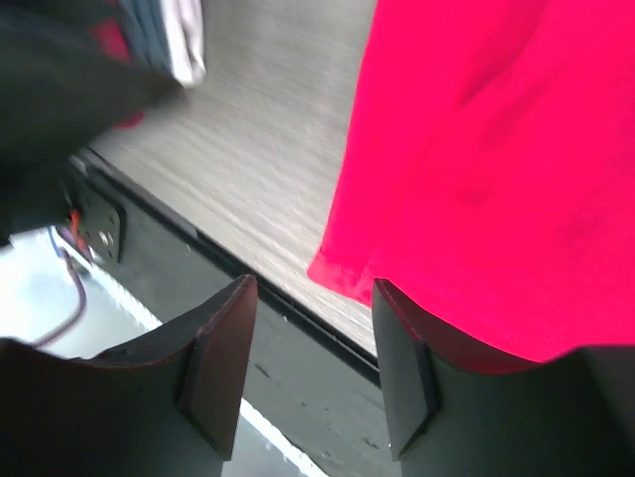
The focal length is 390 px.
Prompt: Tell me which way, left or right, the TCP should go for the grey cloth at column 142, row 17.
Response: left

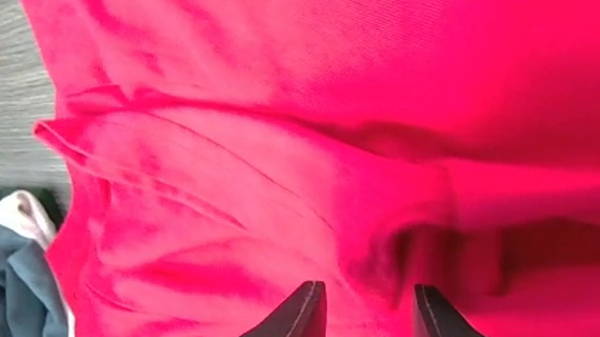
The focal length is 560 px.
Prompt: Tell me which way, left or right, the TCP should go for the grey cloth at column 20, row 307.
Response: left

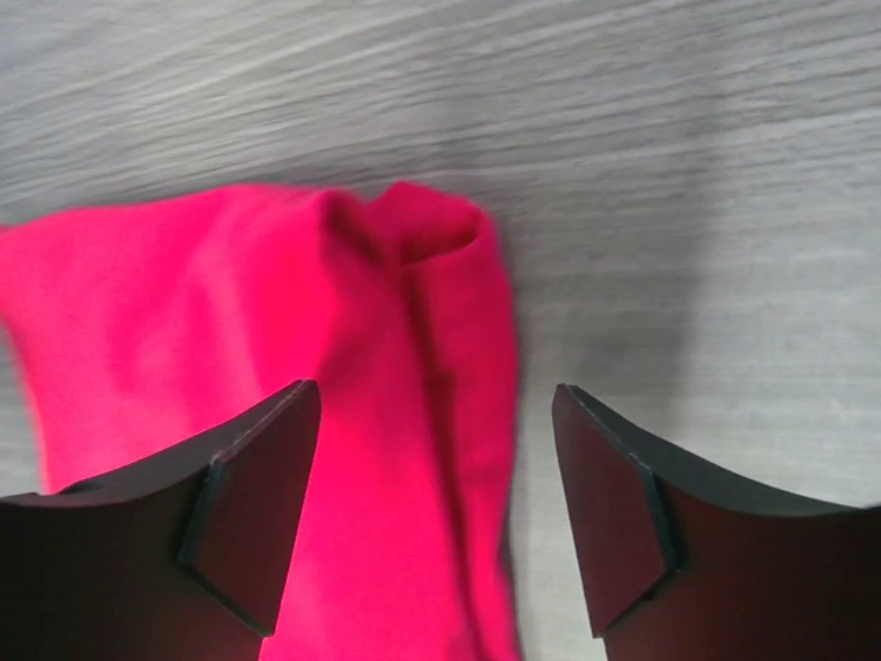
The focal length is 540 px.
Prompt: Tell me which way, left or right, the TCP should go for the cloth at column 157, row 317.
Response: left

